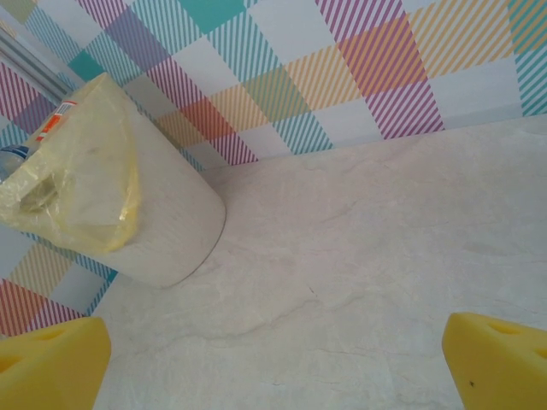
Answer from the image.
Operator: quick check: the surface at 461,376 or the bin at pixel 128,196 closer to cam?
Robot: The surface at 461,376 is closest.
